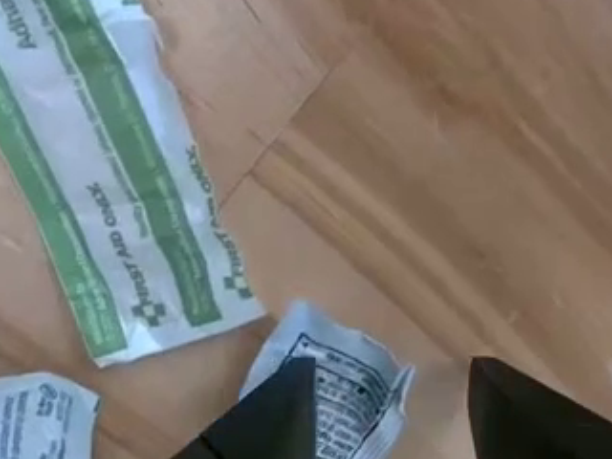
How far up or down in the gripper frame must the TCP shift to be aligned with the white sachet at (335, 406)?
0.8 cm down.
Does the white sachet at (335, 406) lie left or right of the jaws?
Left.
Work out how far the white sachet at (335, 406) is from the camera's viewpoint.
11.6 cm.
